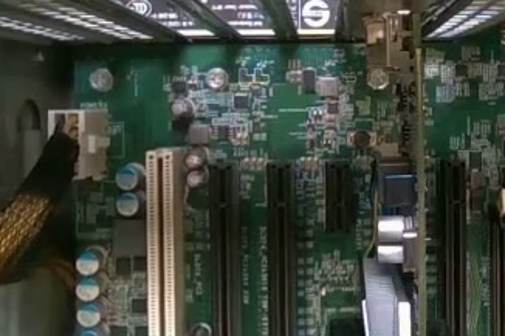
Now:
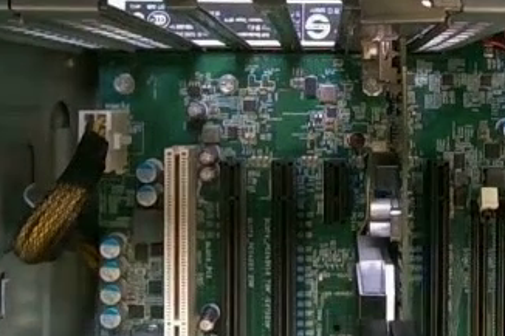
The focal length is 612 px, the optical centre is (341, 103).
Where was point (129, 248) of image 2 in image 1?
[109, 263]
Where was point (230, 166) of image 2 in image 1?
[220, 169]
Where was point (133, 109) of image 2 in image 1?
[112, 107]
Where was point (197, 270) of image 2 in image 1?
[185, 286]
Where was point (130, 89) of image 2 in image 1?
[109, 85]
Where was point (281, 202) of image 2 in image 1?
[278, 208]
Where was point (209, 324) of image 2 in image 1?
out of view
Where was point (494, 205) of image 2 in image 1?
out of view
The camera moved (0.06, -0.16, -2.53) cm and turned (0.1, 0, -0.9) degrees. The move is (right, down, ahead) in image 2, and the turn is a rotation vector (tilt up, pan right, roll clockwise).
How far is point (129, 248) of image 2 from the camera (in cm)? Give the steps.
Same point in image 1: (109, 263)
Lens distortion: small
With the camera's turn undone = (109, 263) rotated by (-0.1, 0, 0.9) degrees = (106, 260)
Parallax in x = 106 − 129 = -23 px
Pixels from centre = 106 − 341 = -235 px
Depth = (focal length × move right − pixels from centre × move ahead) / parallax = (612 × 0.06 − (-235) × (-2.53)) / (-23) = (36.72 − 594.55) / (-23) = -557.83 / (-23) = 24.3 cm
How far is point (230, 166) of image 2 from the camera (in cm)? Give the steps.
Same point in image 1: (220, 169)
Lens distortion: small
With the camera's turn undone = (220, 169) rotated by (-0.1, 0, 0.9) degrees = (219, 168)
Parallax in x = 219 − 230 = -11 px
Pixels from centre = 219 − 341 = -122 px
Depth = (focal length × move right − pixels from centre × move ahead) / parallax = (612 × 0.06 − (-122) × (-2.53)) / (-11) = (36.72 − 308.66) / (-11) = -271.94 / (-11) = 24.7 cm
